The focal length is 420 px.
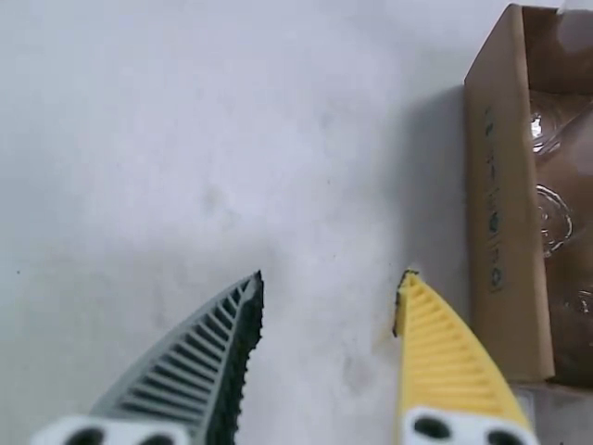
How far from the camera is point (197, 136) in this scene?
0.713 feet

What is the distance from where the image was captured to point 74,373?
0.572ft

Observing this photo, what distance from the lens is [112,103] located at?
0.225m

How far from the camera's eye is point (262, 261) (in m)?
0.193

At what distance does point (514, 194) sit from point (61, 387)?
0.637 ft

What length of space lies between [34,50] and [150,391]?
23.8 centimetres

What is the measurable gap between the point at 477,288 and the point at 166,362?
14.0 cm

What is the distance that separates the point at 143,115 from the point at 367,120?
0.119m

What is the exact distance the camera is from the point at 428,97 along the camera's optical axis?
0.745ft

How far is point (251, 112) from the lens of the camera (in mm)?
223

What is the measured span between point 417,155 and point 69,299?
0.178 meters

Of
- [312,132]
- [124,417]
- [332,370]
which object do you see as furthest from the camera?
[312,132]

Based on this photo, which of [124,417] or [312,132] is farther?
[312,132]

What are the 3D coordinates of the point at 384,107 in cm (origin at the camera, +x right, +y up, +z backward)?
(4.6, 6.3, -22.5)

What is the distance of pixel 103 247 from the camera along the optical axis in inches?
7.66

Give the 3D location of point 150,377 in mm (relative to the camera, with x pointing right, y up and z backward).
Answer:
(-29, -30, -82)

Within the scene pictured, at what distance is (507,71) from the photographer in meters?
0.173

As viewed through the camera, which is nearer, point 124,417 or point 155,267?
point 124,417

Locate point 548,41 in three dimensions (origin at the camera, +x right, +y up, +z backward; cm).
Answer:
(11.3, 8.2, -18.8)

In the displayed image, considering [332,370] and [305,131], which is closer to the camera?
[332,370]

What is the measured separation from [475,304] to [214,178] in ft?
0.440

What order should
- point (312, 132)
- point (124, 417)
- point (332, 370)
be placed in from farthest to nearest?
point (312, 132)
point (332, 370)
point (124, 417)

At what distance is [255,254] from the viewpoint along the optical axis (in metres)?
0.194
